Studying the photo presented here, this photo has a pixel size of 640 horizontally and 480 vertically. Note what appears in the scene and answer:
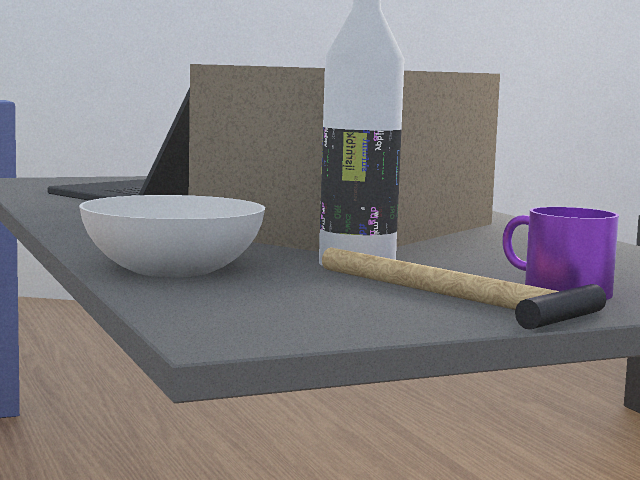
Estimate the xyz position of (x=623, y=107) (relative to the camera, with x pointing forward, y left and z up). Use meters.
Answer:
(4.093, -1.165, 0.509)

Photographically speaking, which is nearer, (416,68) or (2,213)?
(2,213)

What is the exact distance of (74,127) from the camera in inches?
176.29

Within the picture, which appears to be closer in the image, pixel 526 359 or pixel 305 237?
pixel 526 359

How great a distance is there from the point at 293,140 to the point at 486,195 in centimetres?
37.9

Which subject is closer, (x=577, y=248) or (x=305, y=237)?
(x=577, y=248)

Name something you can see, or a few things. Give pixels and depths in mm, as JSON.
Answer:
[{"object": "hammer", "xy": [473, 287], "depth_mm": 1022}, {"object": "mug", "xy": [566, 247], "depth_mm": 1046}]

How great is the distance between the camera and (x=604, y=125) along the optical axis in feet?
13.50

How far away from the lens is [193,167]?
4.554 ft

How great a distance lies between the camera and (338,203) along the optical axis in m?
1.17

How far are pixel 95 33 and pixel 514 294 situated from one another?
3698 millimetres

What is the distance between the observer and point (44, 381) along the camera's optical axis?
3421 millimetres

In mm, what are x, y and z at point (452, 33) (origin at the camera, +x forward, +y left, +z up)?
(4159, -517, 806)

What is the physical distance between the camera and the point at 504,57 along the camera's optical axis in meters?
4.14

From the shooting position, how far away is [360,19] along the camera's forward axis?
115.6 cm

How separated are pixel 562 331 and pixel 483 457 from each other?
2015 mm

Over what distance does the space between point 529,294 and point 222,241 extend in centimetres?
31.0

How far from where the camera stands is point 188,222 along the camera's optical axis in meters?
1.05
